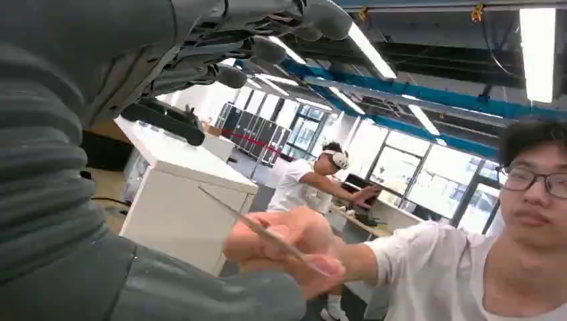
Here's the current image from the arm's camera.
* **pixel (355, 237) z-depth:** 2.52m
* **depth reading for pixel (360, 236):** 2.51m
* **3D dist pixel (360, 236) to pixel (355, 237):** 0.05m
